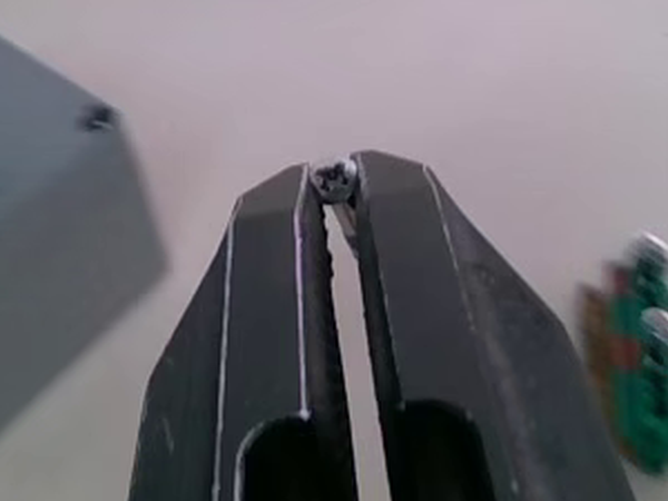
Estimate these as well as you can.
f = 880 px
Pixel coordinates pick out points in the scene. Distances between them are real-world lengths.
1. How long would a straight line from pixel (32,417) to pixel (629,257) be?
~14.1 cm
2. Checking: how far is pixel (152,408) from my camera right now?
~7.0 cm
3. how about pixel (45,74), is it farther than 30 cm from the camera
no
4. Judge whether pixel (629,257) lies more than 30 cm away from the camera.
no
